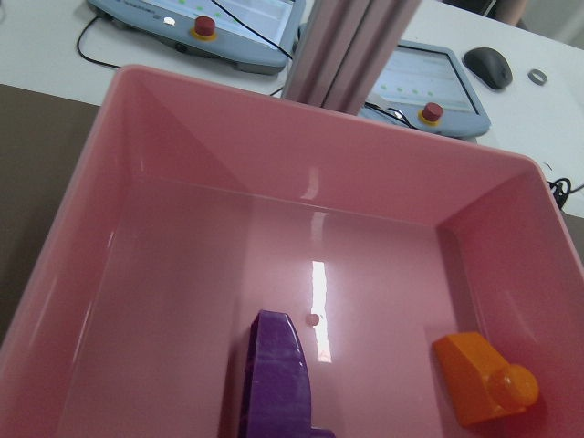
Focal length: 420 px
Looking through the camera, the spot at pixel (533,364) is about 30.3 centimetres away.
The spot at pixel (378,109) is at a depth of 61.5 centimetres.
Going straight from the spot at pixel (533,364) to the spot at pixel (378,109) covers 41.3 centimetres.
Of the spot at pixel (205,327) and the spot at pixel (389,248), the shallower in depth is the spot at pixel (205,327).
From the viewpoint of this photo, the spot at pixel (541,192) is 32.8 centimetres away.
The depth of the spot at pixel (157,81) is 28.0 centimetres.
The spot at pixel (438,291) lies at roughly 36.7 centimetres from the camera.
The Euclidean distance from the spot at pixel (205,327) to the spot at pixel (438,291) measures 20.1 centimetres.
